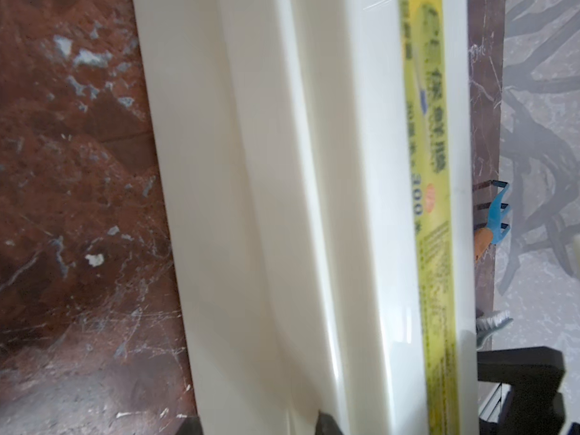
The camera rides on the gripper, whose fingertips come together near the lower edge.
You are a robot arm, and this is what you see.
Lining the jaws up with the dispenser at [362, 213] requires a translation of 1 inch right and 2 inches up.
